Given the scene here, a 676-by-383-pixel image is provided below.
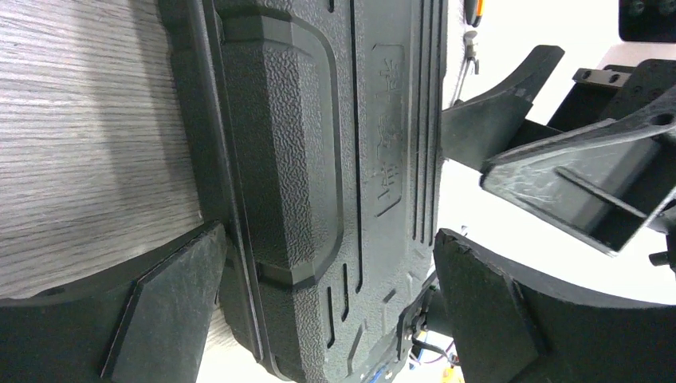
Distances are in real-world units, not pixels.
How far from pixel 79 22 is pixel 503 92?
0.24 m

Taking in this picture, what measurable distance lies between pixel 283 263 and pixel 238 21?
0.09 metres

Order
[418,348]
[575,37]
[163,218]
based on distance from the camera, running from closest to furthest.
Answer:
1. [163,218]
2. [418,348]
3. [575,37]

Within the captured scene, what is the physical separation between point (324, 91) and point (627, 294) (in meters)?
0.79

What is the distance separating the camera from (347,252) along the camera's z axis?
15.8 centimetres

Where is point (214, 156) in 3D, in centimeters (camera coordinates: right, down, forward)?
(-4.6, -1.3, 12.7)

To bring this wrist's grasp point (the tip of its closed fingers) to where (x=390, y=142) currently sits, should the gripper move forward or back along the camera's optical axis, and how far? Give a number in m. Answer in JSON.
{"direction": "forward", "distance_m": 0.023}

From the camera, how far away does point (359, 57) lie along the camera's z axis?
13.9 cm

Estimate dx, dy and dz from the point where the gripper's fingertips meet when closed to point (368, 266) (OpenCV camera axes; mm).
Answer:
(19, 20, 27)

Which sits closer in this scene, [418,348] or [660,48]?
[660,48]

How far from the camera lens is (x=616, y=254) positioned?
6.53 inches

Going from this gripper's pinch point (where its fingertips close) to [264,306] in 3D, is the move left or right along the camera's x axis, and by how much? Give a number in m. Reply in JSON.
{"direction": "left", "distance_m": 0.028}

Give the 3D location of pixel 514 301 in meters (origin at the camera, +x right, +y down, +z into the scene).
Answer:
(0.043, 0.027, 0.083)

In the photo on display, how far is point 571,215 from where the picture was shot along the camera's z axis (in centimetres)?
17.3

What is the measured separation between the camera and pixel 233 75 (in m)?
0.11

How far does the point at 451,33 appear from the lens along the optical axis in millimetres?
475

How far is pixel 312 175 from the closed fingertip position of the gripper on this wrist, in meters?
0.03

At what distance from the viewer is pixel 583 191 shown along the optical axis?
169mm

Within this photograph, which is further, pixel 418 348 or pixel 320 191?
pixel 418 348

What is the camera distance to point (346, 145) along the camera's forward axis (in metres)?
0.14

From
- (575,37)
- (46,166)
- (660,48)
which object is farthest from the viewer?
(575,37)

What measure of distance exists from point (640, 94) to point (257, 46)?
8.24 inches

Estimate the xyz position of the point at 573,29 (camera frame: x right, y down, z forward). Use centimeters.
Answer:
(42.5, -29.4, 61.4)

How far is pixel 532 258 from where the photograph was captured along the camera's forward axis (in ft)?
2.37

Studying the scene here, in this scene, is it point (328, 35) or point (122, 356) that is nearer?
point (122, 356)

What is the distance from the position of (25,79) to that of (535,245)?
808mm
